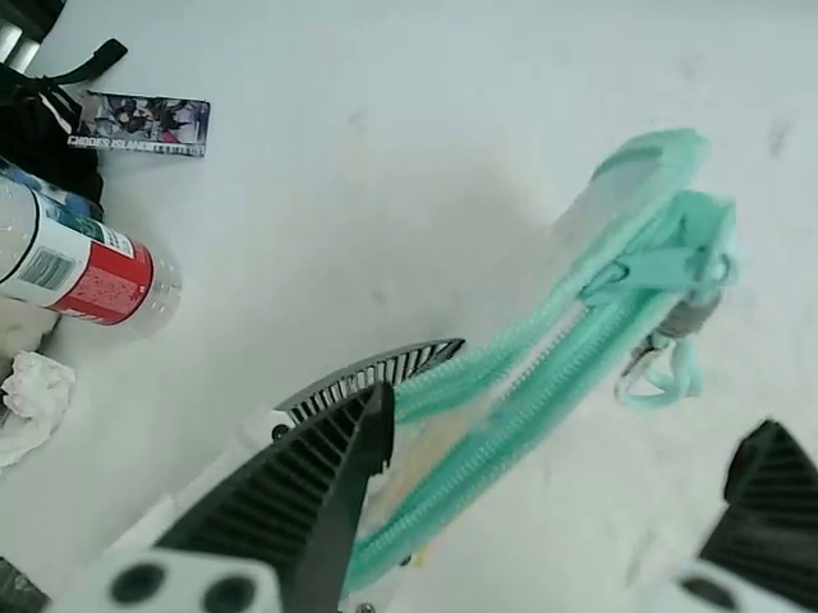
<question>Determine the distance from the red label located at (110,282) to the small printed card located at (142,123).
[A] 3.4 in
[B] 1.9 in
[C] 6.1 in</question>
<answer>C</answer>
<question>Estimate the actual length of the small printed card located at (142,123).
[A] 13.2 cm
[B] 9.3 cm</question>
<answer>B</answer>
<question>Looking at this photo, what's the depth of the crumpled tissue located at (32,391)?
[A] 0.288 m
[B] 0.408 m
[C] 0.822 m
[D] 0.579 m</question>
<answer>B</answer>
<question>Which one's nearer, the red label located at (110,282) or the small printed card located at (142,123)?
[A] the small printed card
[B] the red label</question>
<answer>B</answer>
